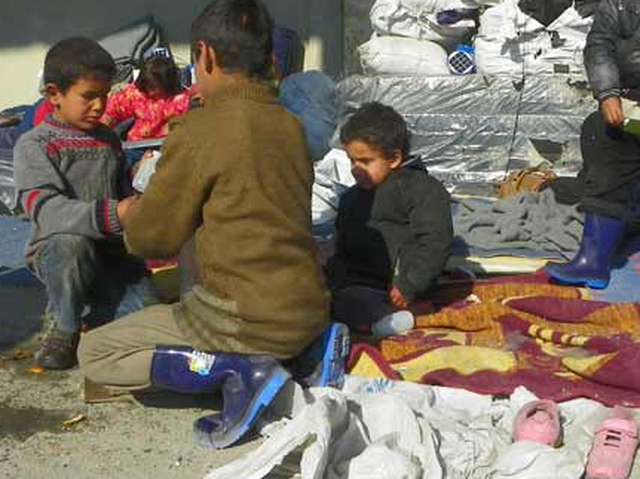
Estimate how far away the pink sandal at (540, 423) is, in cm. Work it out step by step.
Edge pixels: (513, 423), (562, 423)
Physical size ≈ 13.1 cm
Apparent size = 562 - 513 = 49 px
Focal length ≈ 1070 px
Distance = focal length × physical size / apparent size = 1070 × 13.1 / 49 = 286.1 cm
